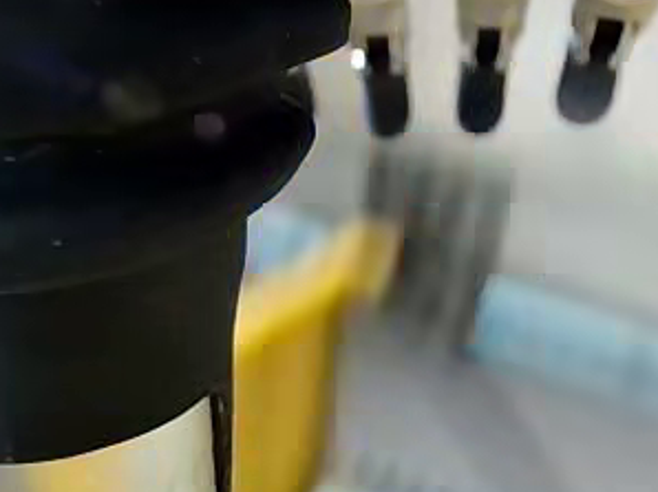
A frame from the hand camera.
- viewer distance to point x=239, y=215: 7.9 centimetres.
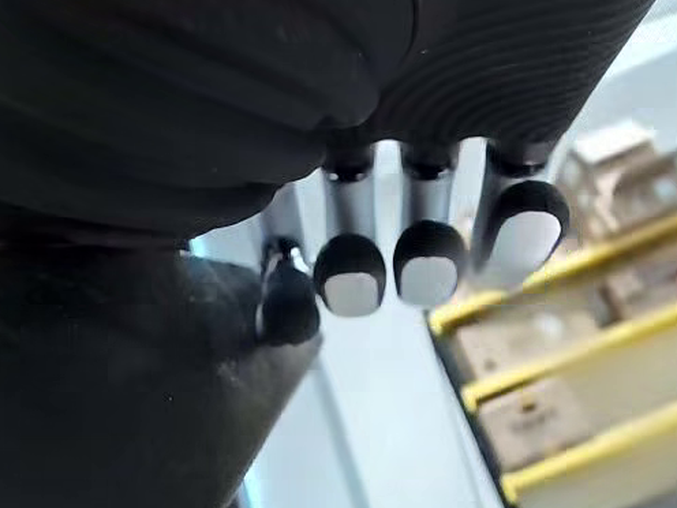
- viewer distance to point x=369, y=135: 8.8 centimetres.
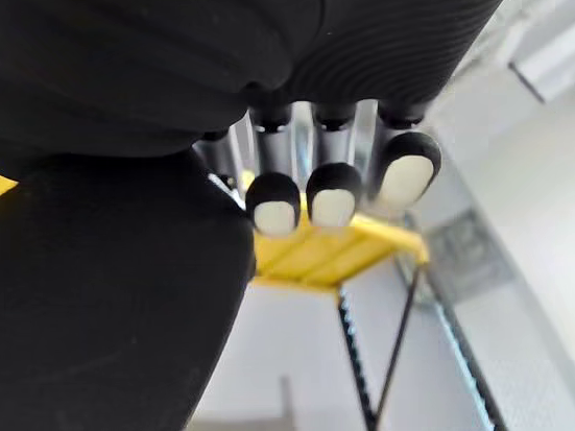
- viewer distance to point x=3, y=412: 5.7 centimetres.
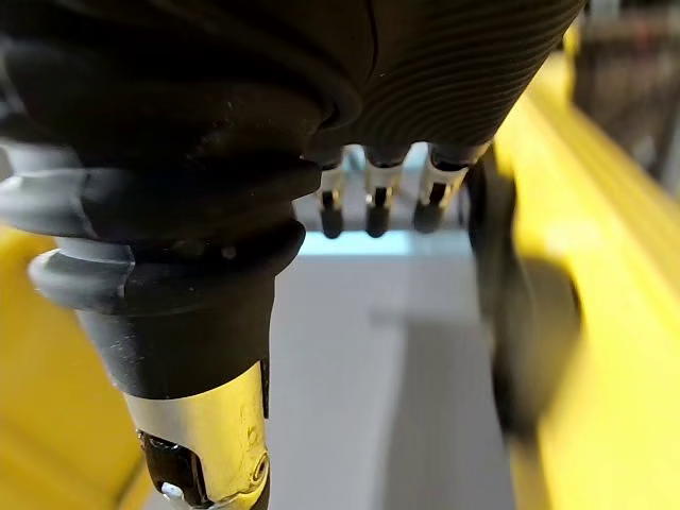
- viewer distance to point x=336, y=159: 12.9 centimetres.
